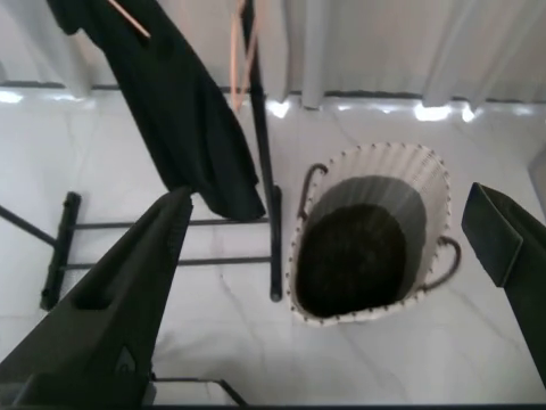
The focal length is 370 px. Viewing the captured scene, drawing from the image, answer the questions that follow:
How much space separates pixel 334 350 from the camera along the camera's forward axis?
110.5 centimetres

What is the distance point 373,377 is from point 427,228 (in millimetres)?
481

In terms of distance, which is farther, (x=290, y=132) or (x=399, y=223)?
(x=290, y=132)

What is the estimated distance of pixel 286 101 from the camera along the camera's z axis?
148.2cm

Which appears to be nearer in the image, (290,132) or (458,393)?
(458,393)

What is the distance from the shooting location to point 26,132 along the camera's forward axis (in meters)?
1.485

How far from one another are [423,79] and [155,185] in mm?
1095

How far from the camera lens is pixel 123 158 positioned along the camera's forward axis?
1421mm

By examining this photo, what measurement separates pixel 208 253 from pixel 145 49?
88.0 centimetres

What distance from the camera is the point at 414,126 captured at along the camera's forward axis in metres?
1.440

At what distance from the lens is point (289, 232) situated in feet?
4.168

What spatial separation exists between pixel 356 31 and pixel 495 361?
1145 millimetres

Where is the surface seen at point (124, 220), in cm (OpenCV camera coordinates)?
(-51.0, 5.3, 131.3)

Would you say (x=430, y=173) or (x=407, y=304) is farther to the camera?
(x=430, y=173)

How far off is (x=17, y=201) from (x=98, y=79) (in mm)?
549

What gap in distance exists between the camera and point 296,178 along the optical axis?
1.359 m

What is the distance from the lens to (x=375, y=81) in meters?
1.427

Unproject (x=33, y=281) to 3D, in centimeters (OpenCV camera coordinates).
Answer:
(-76.5, 24.7, 123.3)

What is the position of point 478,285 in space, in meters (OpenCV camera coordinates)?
(0.680, 0.266, 1.164)

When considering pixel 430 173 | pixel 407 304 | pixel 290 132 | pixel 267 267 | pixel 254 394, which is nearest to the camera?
pixel 407 304

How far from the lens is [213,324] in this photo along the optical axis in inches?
45.58

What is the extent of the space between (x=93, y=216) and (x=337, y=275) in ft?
2.824

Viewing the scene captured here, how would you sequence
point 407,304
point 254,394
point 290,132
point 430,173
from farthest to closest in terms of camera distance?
point 290,132
point 254,394
point 430,173
point 407,304
